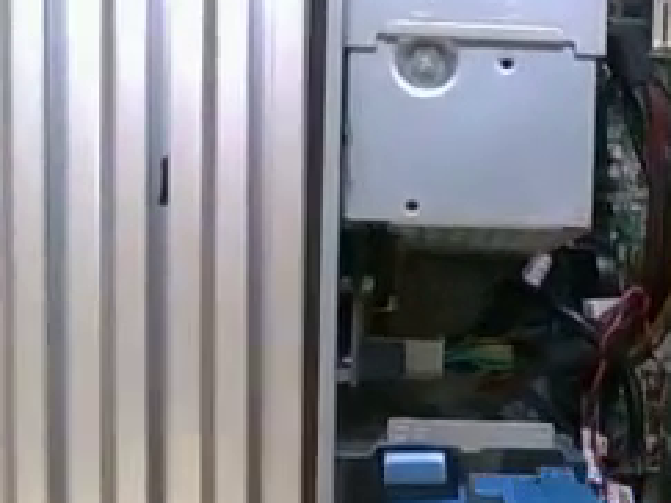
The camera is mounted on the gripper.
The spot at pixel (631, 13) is 16 millimetres above the tabletop.
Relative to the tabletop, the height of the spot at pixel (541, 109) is 164 millimetres.
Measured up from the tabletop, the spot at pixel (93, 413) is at 0 millimetres.
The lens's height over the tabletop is 451 millimetres.
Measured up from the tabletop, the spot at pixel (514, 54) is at 165 millimetres.
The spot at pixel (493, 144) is 164 millimetres above the tabletop.
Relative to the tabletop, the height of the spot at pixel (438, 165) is 165 millimetres.
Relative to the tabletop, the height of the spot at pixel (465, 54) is 165 millimetres.
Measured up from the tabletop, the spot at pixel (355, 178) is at 165 millimetres.
